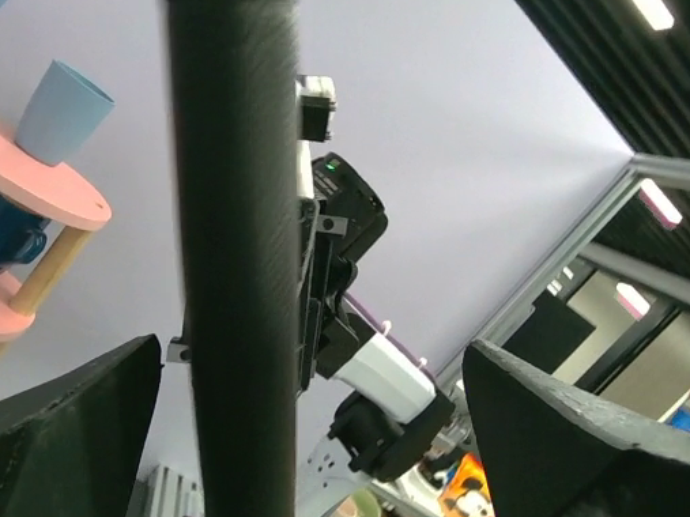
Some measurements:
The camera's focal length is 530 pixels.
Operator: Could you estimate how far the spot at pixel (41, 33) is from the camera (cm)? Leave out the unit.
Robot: 67.2
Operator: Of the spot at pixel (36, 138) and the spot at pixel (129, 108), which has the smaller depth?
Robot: spot at pixel (36, 138)
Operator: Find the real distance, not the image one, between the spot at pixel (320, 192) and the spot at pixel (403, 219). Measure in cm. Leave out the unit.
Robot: 54.1
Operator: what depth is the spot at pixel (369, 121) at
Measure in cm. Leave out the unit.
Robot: 81.9
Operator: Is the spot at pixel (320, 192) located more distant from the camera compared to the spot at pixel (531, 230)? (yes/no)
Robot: no
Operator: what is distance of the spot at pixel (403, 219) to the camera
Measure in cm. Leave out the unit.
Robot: 88.5
